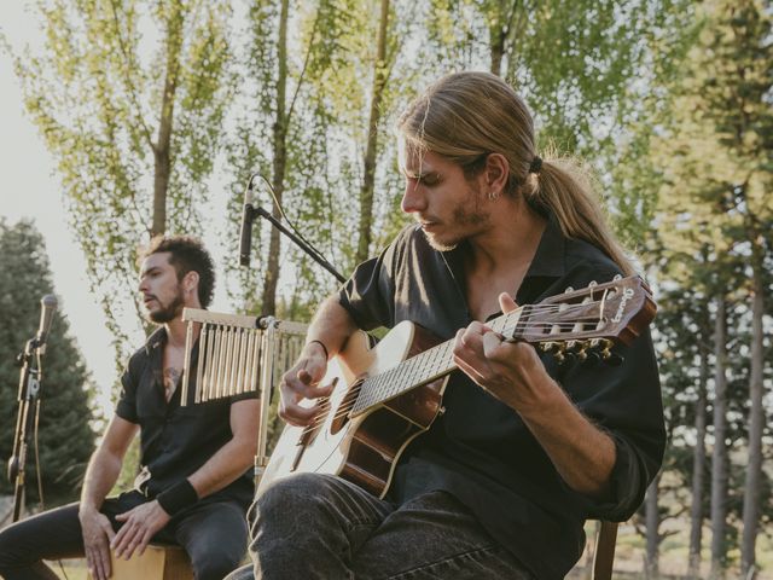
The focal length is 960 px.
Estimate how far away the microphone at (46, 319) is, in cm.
549.6
